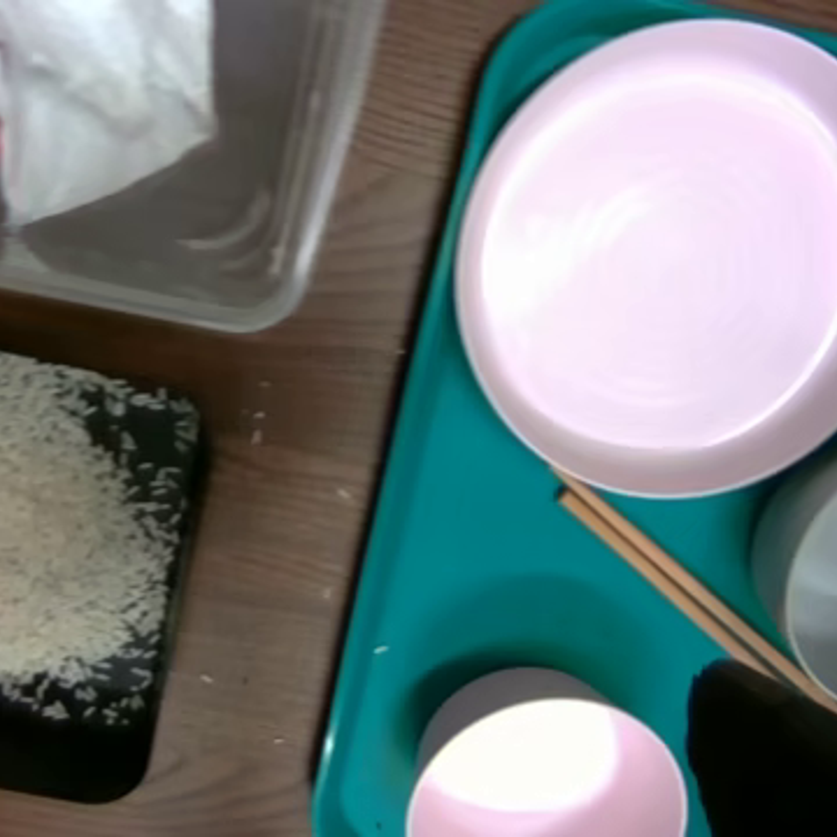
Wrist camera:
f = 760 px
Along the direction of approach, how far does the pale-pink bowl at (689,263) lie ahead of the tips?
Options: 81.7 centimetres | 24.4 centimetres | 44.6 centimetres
24.4 centimetres
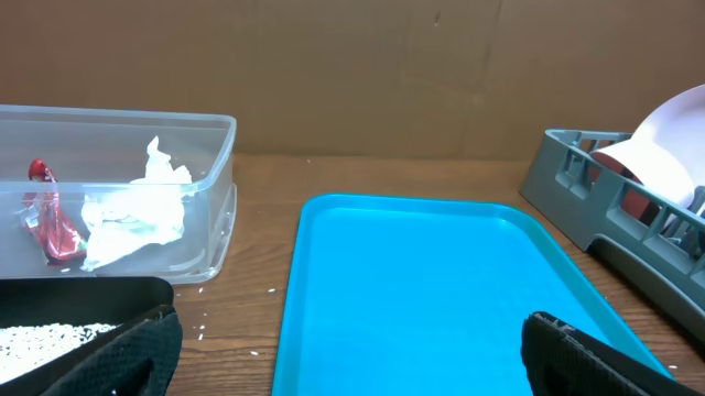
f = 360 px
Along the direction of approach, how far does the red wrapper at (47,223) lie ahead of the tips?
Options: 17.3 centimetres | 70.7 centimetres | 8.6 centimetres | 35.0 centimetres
17.3 centimetres
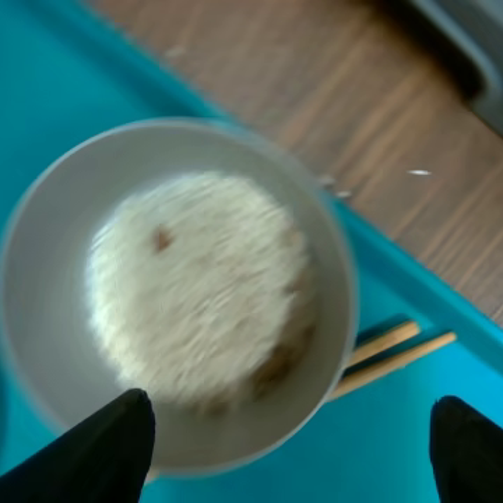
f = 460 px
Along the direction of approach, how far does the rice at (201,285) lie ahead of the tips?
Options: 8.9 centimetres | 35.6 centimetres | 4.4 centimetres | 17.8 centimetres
8.9 centimetres
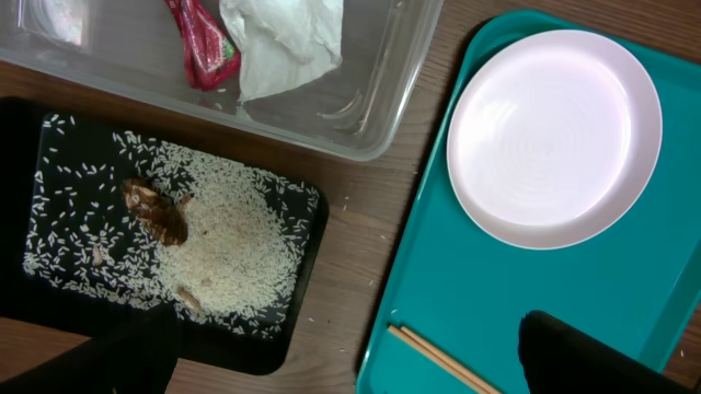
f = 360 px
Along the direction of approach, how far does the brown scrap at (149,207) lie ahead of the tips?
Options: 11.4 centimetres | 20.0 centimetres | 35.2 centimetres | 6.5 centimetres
20.0 centimetres
